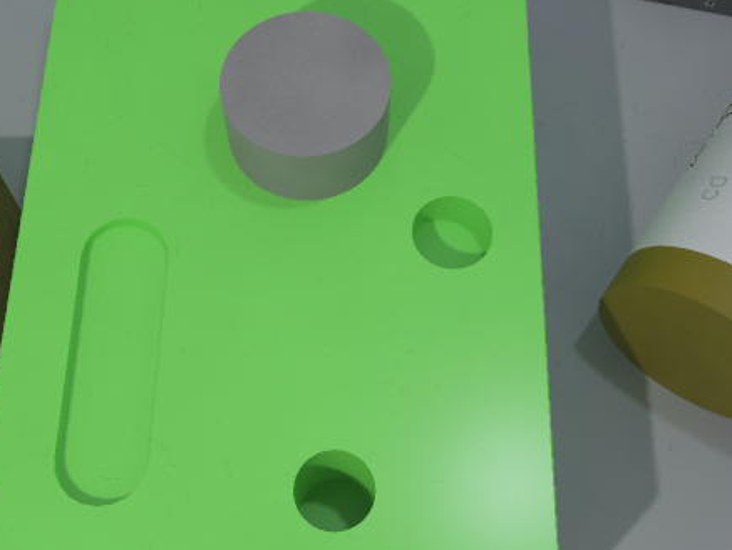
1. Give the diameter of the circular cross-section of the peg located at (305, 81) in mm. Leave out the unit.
45
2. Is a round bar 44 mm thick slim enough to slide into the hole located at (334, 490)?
no
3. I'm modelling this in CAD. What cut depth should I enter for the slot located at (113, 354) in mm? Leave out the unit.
4
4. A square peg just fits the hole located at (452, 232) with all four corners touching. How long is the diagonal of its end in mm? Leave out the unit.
22
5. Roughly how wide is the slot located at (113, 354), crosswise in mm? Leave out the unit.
24
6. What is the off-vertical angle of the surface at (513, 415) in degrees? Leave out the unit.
90
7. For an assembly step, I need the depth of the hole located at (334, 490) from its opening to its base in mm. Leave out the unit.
31
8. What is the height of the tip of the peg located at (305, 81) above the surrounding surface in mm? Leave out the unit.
24
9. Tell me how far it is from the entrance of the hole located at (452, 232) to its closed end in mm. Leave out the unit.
13
